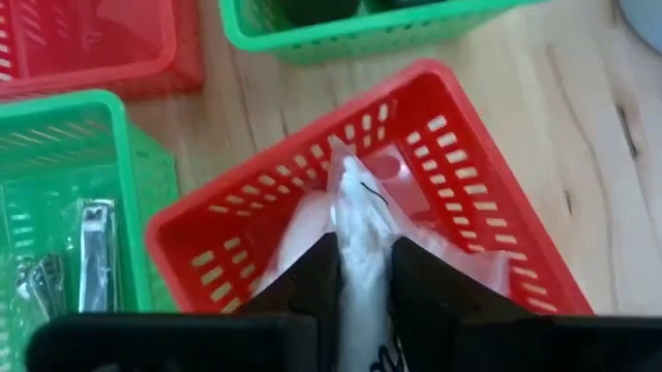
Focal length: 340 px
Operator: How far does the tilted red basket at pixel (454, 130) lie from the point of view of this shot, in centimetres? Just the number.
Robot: 11.4
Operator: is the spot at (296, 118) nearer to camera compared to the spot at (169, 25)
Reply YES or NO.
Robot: NO
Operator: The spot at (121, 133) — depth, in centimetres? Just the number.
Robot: 10.8
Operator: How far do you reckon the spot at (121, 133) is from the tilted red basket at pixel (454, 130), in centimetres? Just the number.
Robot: 11.0
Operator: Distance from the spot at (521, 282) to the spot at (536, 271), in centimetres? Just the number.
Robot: 1.2
